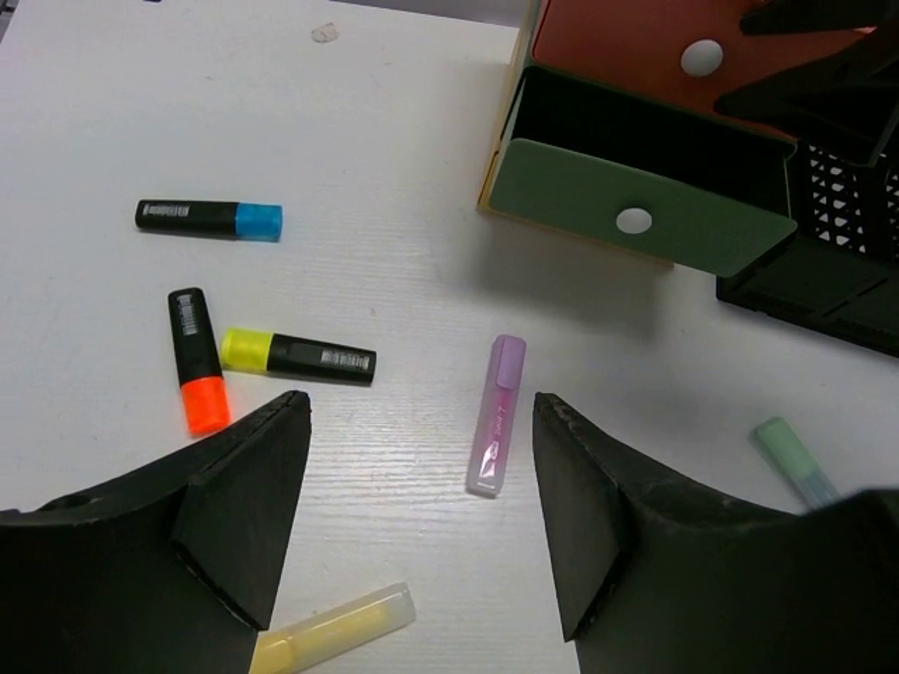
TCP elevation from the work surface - 23.2 cm
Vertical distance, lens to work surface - 37.4 cm
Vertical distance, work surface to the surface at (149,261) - 0.0 cm
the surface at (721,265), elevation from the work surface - 8.6 cm
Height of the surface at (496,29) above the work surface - 0.0 cm
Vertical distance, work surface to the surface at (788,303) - 2.3 cm
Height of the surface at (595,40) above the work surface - 17.4 cm
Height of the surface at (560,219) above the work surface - 8.8 cm
